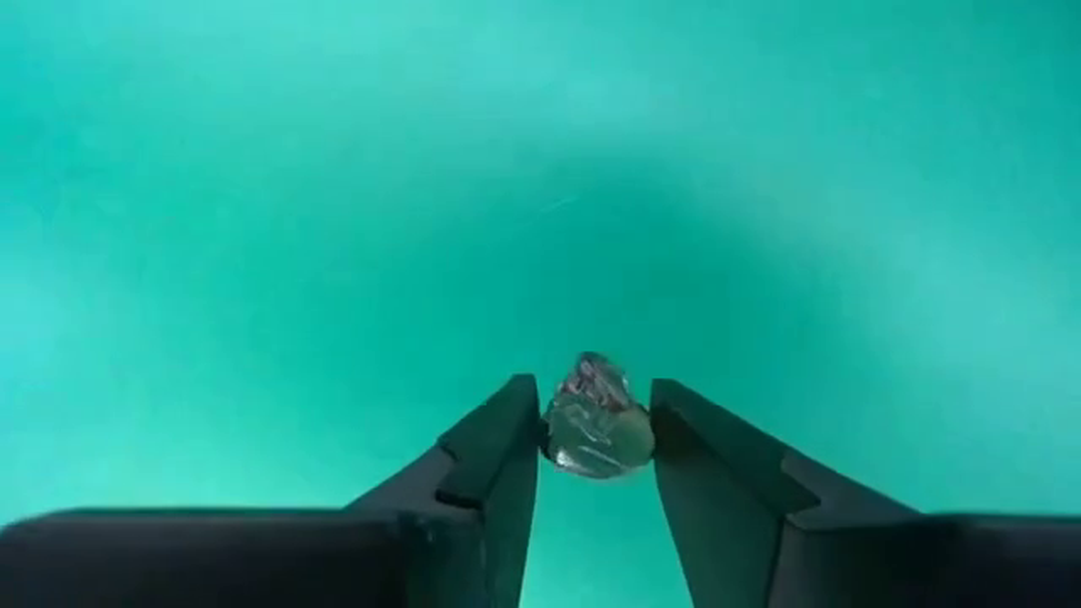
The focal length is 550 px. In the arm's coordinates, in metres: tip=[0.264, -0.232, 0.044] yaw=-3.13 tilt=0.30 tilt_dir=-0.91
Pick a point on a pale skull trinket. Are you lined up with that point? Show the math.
Pale skull trinket: pixel (595, 419)
Spot straight below the gripper: (599, 402)
Error right in the image ≈ 0.001 m
Error up in the image ≈ 0.002 m
Image right, in the arm's axes = (cos(yaw), sin(yaw)) = (cos(-3.13), sin(-3.13)) = (-1.000, -0.012)
Image up, in the arm's axes = (-sin(yaw), cos(yaw)) = (0.012, -1.000)
Move = error right × image right + error up × image up = 0.001 × (-1.000, -0.012) + 0.002 × (0.012, -1.000) = (-0.001, -0.002) m
New position = tip + move = (0.264, -0.232) + (-0.001, -0.002) = (0.263, -0.234) m
Distance to move = √((-0.001)² + (-0.002)²) = 0.002 m
Lined up (within 0.02 m)? 0.002 < 0.02, so yes
